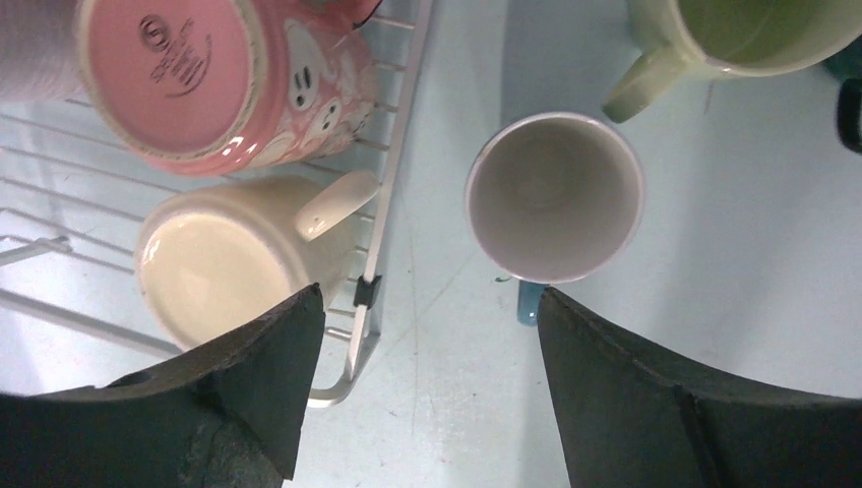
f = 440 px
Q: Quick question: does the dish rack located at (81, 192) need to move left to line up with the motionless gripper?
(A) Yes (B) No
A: B
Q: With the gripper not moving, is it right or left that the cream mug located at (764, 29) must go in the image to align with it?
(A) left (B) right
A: A
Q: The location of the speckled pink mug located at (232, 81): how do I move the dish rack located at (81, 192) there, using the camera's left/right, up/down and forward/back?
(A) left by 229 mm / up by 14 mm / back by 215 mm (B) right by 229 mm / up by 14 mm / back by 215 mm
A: B
